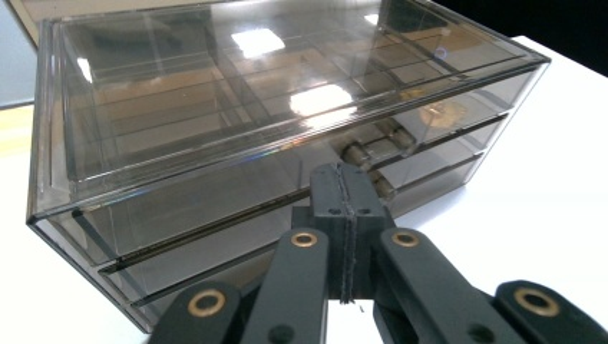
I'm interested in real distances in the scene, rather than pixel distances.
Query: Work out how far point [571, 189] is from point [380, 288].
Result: The segment joining point [571, 189] and point [380, 288] has a length of 10.3 inches.
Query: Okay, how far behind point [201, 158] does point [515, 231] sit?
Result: In this image, point [515, 231] is behind point [201, 158] by roughly 4.7 inches.
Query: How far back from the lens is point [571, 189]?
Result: The camera is separated from point [571, 189] by 9.8 inches.
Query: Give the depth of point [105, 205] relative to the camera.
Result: Point [105, 205] lies at roughly 3.5 inches from the camera.
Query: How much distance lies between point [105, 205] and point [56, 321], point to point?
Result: The 3D distance between point [105, 205] and point [56, 321] comes to 4.7 inches.
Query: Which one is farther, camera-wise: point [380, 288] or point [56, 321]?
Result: Depth comparison of point [380, 288] and point [56, 321]: the farther is point [56, 321].
